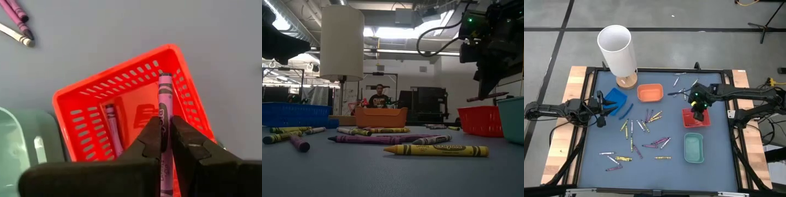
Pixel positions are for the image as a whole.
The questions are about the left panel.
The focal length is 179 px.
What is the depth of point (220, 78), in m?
0.178
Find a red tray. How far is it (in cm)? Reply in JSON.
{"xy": [84, 109], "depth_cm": 17.4}
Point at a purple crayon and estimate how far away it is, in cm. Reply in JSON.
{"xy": [164, 98], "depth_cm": 10.2}
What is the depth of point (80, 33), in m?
0.203
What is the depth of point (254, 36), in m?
0.172
